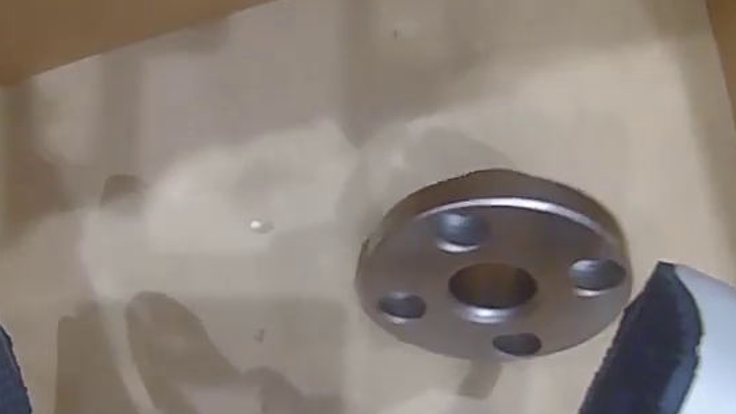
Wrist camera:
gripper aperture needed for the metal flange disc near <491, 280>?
about 0.056 meters
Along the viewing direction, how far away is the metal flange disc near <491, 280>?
about 0.148 meters
